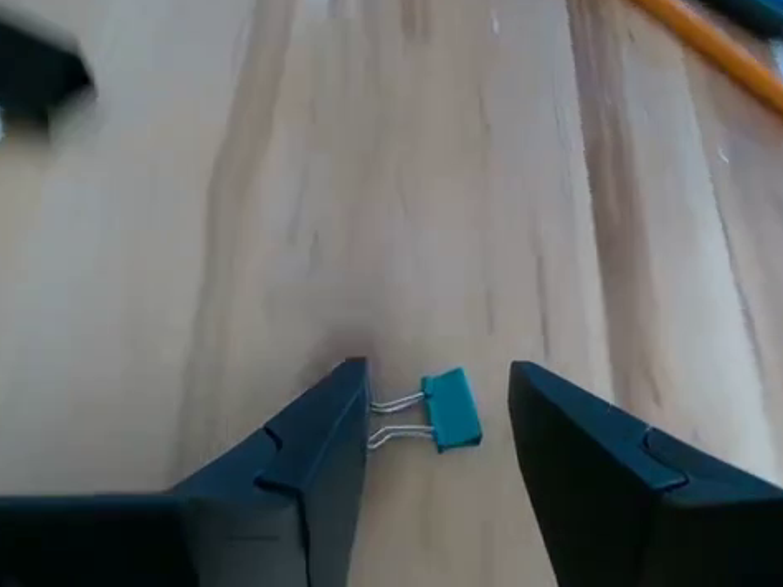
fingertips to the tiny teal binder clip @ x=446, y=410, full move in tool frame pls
left by 0.0in, down by 0.2in, back by 0.1in
